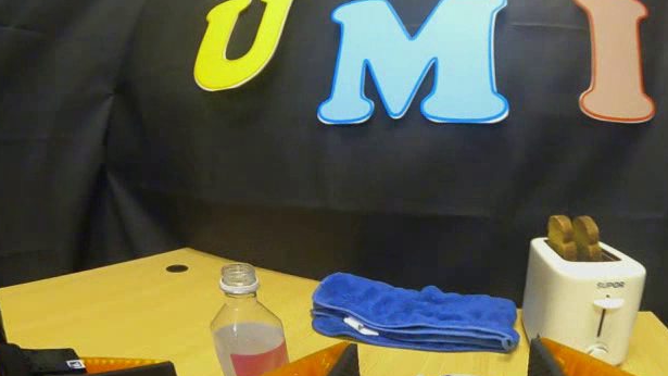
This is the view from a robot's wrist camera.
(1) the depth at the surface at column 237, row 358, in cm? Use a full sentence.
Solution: The depth of the surface at column 237, row 358 is 22.9 cm.
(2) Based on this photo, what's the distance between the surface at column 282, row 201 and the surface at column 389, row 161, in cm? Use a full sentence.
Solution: From the surface at column 282, row 201 to the surface at column 389, row 161 it is 24.6 cm.
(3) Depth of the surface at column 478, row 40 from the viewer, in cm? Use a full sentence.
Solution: In this image, the depth of the surface at column 478, row 40 is roughly 53.0 cm.
